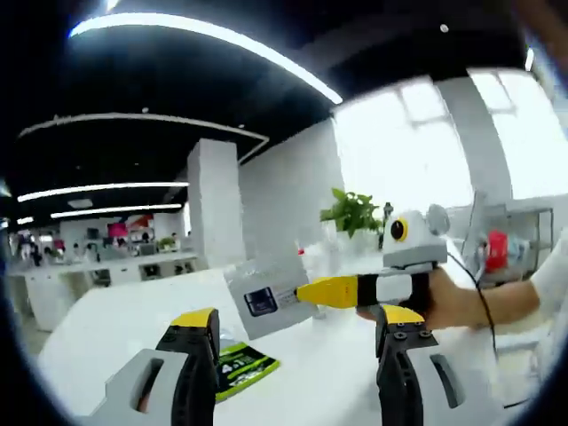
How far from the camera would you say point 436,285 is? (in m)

0.142 m

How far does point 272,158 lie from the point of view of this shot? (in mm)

3259 mm

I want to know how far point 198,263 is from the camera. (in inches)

101.7 in

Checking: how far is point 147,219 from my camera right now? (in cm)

377.5 cm

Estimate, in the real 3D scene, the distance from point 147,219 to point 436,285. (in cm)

530.7 cm

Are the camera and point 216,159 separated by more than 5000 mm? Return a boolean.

false

